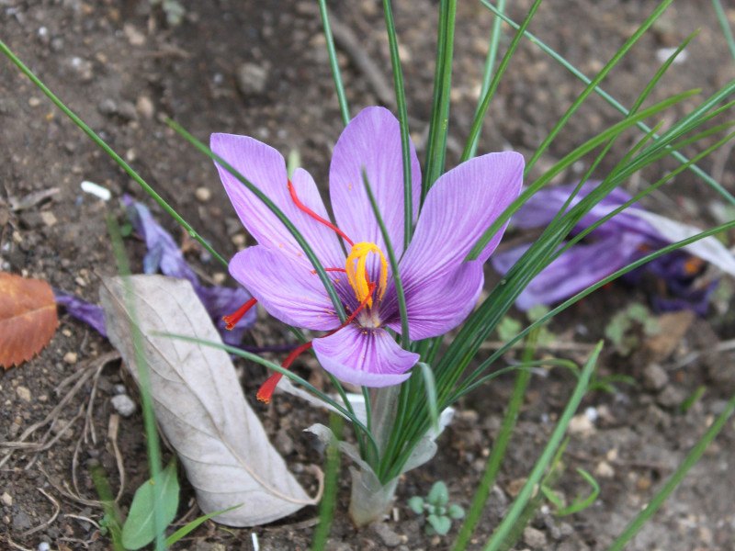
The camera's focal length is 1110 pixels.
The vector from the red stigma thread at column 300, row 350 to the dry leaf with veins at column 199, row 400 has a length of 3.4cm.
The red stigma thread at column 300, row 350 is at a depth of 18.6cm.
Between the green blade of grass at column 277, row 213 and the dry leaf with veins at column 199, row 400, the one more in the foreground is the green blade of grass.
